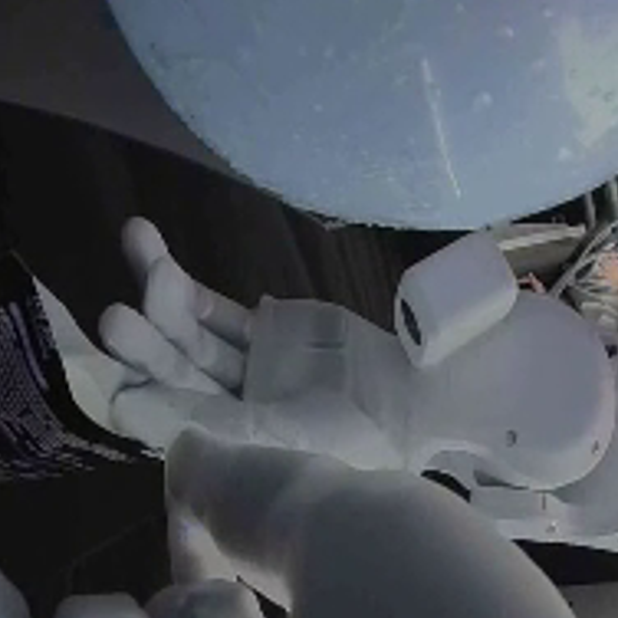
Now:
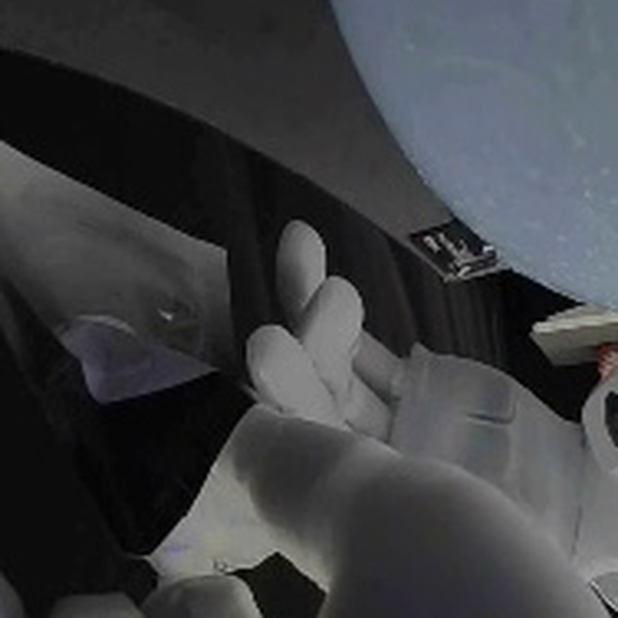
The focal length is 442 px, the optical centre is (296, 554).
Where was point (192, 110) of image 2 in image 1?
[49, 107]
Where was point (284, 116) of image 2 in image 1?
[136, 98]
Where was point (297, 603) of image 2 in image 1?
hidden
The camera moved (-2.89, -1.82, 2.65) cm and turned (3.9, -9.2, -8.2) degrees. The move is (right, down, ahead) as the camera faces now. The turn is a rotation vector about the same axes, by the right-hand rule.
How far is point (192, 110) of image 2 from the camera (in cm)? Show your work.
Same point in image 1: (49, 107)
Lens distortion: too large to triangulate
Estimated depth ≈ 22.9 cm
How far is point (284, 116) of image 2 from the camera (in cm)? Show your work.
Same point in image 1: (136, 98)
Lens distortion: too large to triangulate
Estimated depth ≈ 25.1 cm
